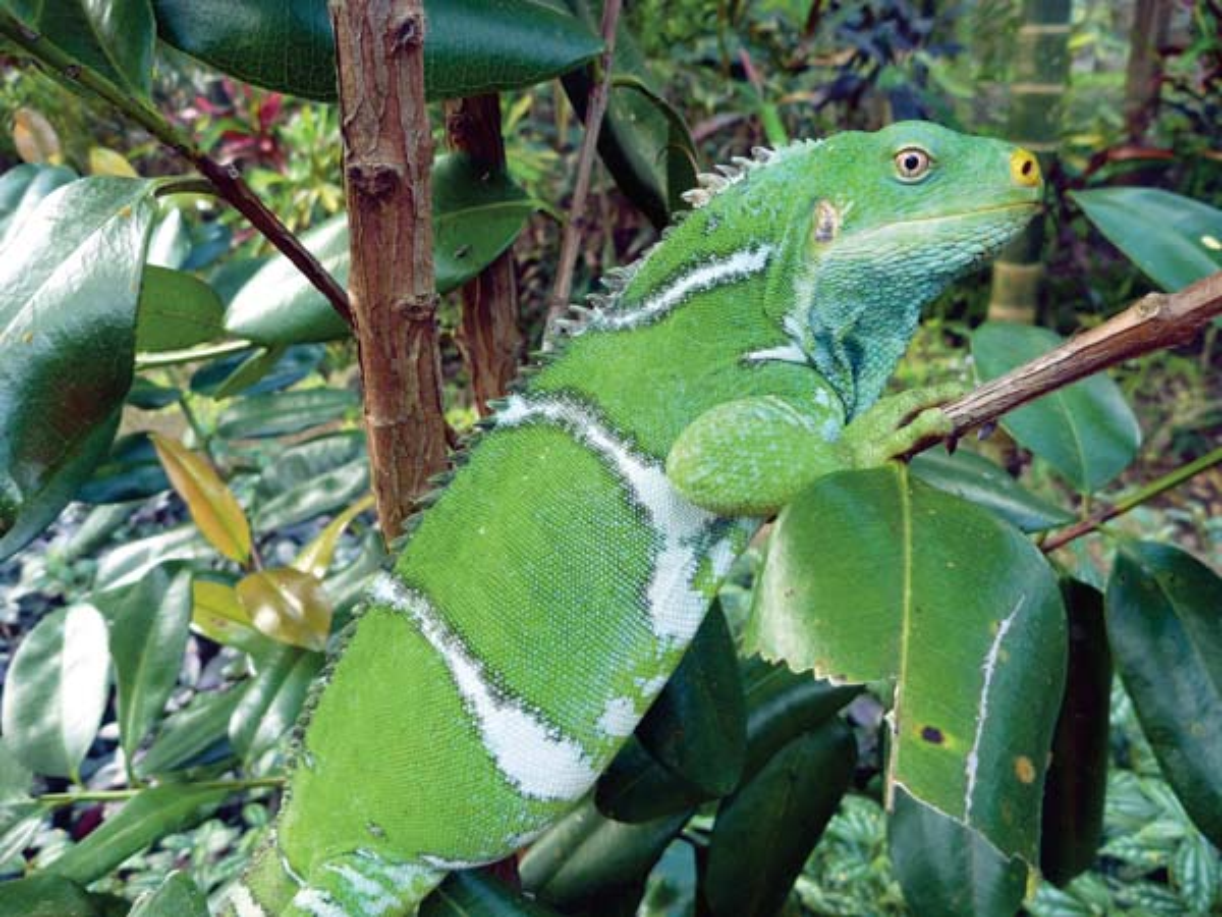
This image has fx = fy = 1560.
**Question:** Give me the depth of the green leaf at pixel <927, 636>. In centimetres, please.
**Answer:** 26.4

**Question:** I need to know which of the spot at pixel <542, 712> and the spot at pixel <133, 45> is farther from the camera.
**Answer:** spot at pixel <542, 712>

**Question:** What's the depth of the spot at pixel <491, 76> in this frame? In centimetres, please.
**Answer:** 34.7

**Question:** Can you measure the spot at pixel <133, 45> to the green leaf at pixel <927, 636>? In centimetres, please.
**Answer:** 19.4

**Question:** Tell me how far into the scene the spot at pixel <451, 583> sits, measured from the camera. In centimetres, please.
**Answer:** 37.0

